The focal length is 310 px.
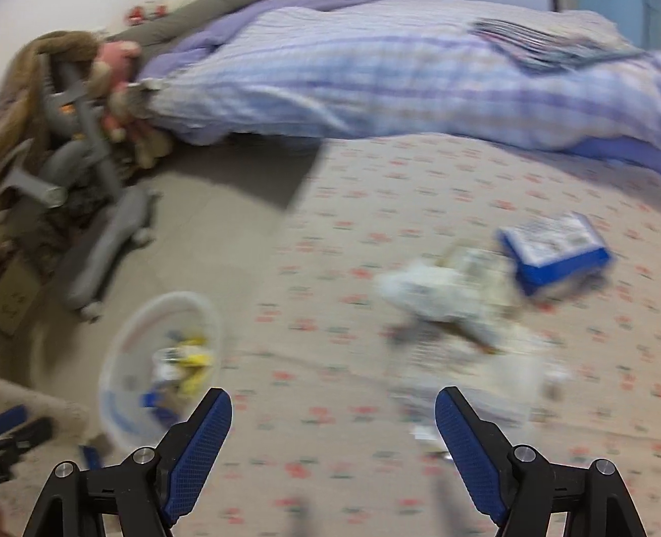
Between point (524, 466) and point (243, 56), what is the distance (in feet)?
2.929

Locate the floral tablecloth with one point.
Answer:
(434, 485)

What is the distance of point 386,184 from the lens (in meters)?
0.319

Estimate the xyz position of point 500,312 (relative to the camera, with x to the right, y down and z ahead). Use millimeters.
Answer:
(108, 25, 176)

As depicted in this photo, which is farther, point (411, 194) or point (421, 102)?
point (421, 102)

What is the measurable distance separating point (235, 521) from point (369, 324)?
176 mm

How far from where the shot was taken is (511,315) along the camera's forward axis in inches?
7.77

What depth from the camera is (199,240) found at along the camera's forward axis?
89.0 cm

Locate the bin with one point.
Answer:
(131, 354)

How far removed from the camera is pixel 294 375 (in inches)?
8.53

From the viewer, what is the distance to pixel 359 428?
0.179 metres

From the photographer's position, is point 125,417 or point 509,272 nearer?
point 509,272

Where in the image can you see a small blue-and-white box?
(555, 250)

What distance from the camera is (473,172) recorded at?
29.9 cm

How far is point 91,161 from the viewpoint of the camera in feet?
2.876

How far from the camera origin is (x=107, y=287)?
919 mm

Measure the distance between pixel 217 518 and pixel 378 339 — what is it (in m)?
0.180

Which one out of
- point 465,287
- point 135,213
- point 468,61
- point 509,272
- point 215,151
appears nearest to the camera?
point 465,287

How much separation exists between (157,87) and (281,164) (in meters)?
0.639

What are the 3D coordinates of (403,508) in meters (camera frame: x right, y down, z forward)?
(0.043, 0.139, 0.140)
